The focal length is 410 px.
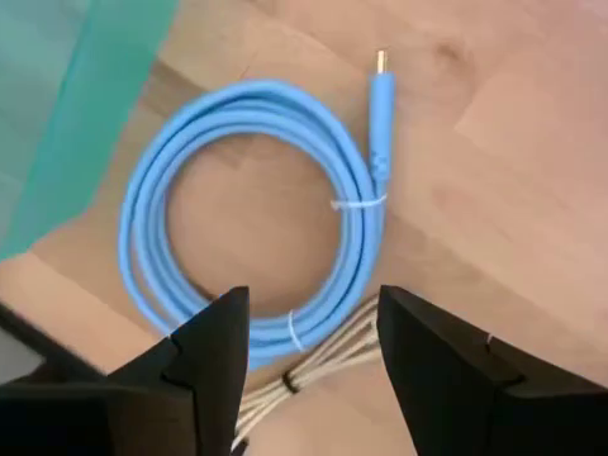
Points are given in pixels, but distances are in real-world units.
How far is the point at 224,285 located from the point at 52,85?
16.0 centimetres

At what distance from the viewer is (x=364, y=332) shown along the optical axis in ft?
0.86

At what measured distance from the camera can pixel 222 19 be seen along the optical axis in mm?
215

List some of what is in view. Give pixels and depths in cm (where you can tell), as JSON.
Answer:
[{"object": "thin white cable", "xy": [327, 361]}, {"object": "teal tray", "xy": [4, 101], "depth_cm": 23.9}, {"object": "light-blue coiled cable", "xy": [245, 215]}]

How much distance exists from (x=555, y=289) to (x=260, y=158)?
18.4 centimetres

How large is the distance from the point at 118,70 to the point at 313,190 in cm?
13.2

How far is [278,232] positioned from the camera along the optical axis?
0.814 feet

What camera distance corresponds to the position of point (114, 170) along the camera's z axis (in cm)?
24.3

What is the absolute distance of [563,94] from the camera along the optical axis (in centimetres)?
21.7

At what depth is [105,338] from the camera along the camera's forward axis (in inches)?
10.96

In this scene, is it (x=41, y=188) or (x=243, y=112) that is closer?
(x=243, y=112)

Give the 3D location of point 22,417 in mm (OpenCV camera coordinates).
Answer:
(-25, 17, 34)

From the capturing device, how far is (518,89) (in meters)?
0.22

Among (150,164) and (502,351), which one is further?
(150,164)

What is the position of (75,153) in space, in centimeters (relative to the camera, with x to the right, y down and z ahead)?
(-14.1, -4.6, 24.3)

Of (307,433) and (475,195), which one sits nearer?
(475,195)

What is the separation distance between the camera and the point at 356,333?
264mm

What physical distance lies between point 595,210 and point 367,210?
0.402ft
